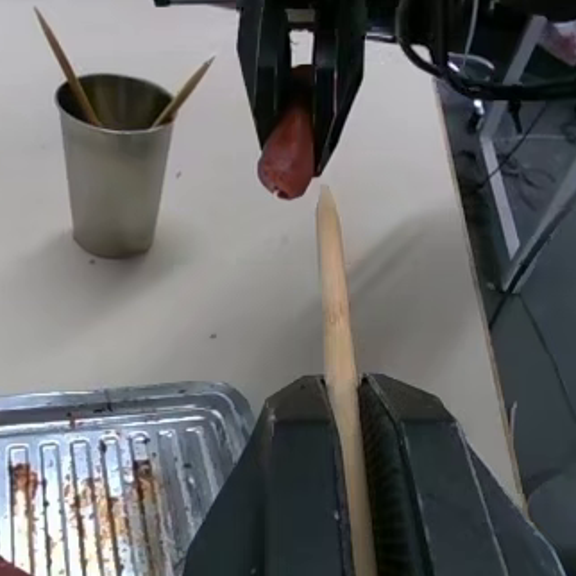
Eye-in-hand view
(1) To put the grey metal cup at the image centre by turning the camera, should the camera turn left or right?
Solution: Left
(2) Which side edge, left or right, could the grey metal cup reach with the shorter sideways trip?
Solution: Left
